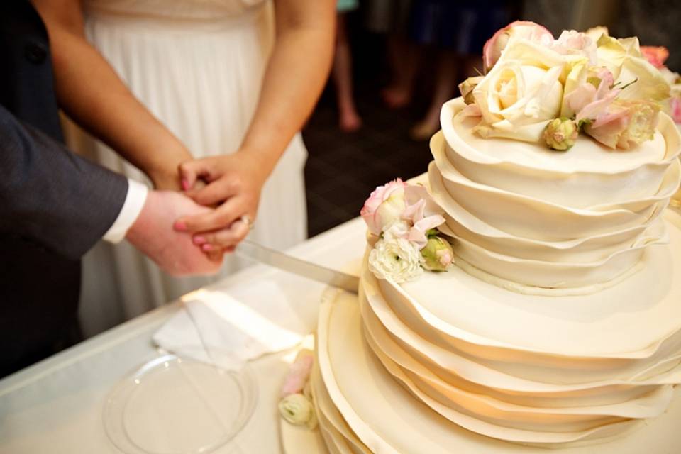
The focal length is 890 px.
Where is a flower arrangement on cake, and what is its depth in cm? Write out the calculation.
Position in the image: (565, 88)
Edge pixels: (461, 84), (668, 96)
Size in pixels = √((668 − 461)² + (96 − 84)²) = 207 px
Real size ≈ 16.2 cm
Depth = focal length × real size / size in pixels = 890 × 16.2 / 207 = 69.7 cm
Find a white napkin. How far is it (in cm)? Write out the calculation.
Position in the image: (233, 325)
Edge pixels: (153, 336), (298, 316)
Size in pixels = √((298 − 153)² + (336 − 316)²) = 146 px
Real size ≈ 15.1 cm
Depth = focal length × real size / size in pixels = 890 × 15.1 / 146 = 92.0 cm
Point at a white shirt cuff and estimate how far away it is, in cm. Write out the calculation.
Position in the image: (128, 211)
Edge pixels: (112, 242), (142, 184)
Size in pixels = √((142 − 112)² + (242 − 184)²) = 65 px
Real size ≈ 6.6 cm
Depth = focal length × real size / size in pixels = 890 × 6.6 / 65 = 90.4 cm
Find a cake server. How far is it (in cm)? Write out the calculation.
Position in the image: (297, 265)
Edge pixels: (236, 247), (358, 286)
Size in pixels = √((358 − 236)² + (286 − 247)²) = 128 px
Real size ≈ 13.3 cm
Depth = focal length × real size / size in pixels = 890 × 13.3 / 128 = 92.5 cm
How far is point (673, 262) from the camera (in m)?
0.750
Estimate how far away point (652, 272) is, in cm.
73.4
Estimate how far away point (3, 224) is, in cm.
83.0
